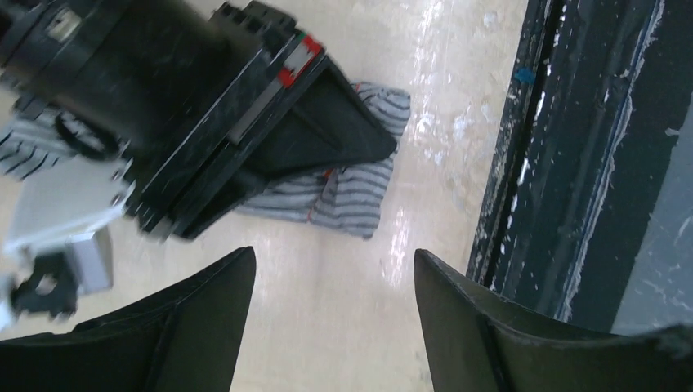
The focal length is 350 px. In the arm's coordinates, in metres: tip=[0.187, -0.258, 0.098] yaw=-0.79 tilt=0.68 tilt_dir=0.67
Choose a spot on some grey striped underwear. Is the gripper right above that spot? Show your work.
Grey striped underwear: at (333, 199)
Going straight down, the gripper lands at: (327, 218)
Error right in the picture ~ 0.003 m
Error up in the picture ~ 0.013 m
Picture right, in the arm's axes = (cos(yaw), sin(yaw)) = (cos(-0.79), sin(-0.79)) = (0.704, -0.710)
Picture up, in the arm's axes = (-sin(yaw), cos(yaw)) = (0.710, 0.704)
Move = error right * picture right + error up * picture up = 0.003 * (0.704, -0.710) + 0.013 * (0.710, 0.704) = (0.011, 0.007) m
Goal = tip + move = (0.187, -0.258) + (0.011, 0.007) = (0.198, -0.251) m
Distance to move = sqrt(0.011**2 + 0.007**2) = 0.013 m
Lined up (within 0.02 m)? 0.013 < 0.02, so yes
